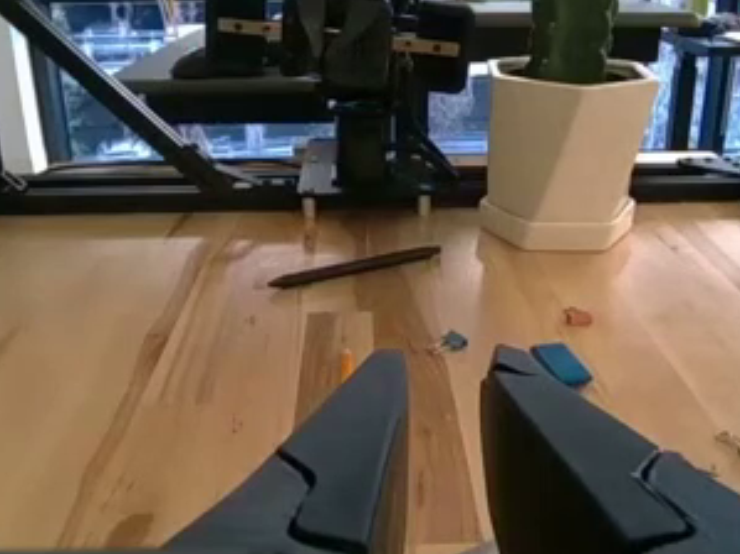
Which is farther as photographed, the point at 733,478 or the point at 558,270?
the point at 558,270

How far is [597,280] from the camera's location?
613 mm

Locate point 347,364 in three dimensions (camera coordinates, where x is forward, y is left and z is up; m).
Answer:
(0.499, 0.014, -0.054)

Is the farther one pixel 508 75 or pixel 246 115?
pixel 246 115

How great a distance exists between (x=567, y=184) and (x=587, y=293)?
99mm

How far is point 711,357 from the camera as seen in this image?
503 mm

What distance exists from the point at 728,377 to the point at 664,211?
0.31 meters

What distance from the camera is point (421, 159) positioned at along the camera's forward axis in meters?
0.80

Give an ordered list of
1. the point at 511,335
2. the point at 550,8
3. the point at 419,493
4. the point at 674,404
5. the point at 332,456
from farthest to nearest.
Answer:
the point at 550,8
the point at 511,335
the point at 674,404
the point at 419,493
the point at 332,456

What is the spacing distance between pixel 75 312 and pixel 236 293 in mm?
112

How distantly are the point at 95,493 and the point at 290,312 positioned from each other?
0.21 metres

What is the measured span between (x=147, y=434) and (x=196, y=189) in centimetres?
37.8

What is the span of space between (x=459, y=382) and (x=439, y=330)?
0.07m

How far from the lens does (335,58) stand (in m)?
0.53

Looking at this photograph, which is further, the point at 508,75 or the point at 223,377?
the point at 508,75

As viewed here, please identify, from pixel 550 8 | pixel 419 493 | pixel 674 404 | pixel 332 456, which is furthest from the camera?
pixel 550 8

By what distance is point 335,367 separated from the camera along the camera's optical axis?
496 millimetres

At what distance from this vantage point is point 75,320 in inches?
21.88

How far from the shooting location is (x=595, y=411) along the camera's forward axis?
0.09 m

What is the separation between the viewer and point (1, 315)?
56.5 cm

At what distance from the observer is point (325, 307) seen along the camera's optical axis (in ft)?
1.87

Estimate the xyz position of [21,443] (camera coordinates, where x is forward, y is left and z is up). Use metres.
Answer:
(0.419, 0.180, -0.086)

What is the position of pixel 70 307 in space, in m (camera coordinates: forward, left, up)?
(0.573, 0.212, -0.022)
